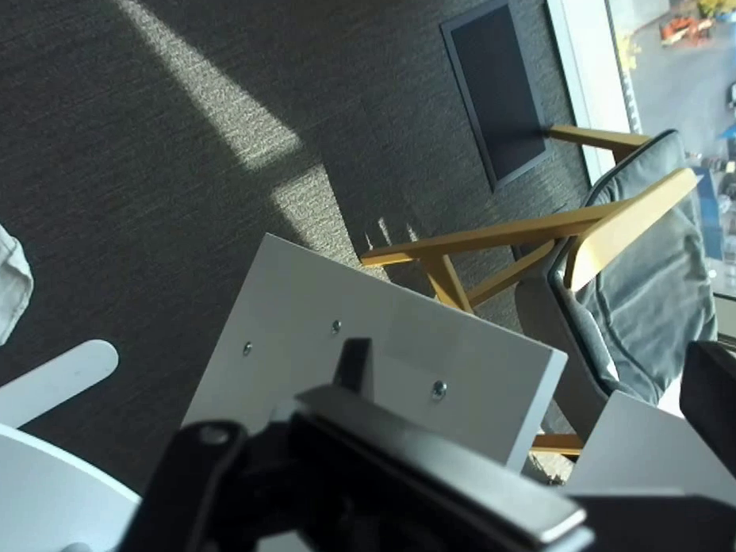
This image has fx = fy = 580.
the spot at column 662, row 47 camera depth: 2.0 m.
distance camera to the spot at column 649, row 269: 1.5 m.
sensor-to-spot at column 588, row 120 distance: 1.9 m.
